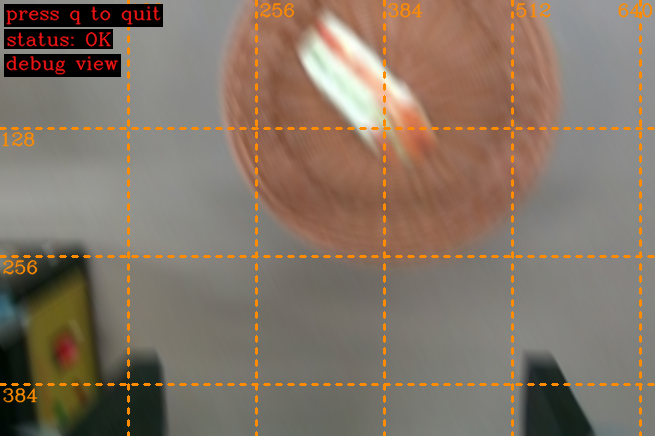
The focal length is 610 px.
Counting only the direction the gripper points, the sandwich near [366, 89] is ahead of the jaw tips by 33.9 cm.
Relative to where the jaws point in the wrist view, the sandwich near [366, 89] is 6.2 cm up.
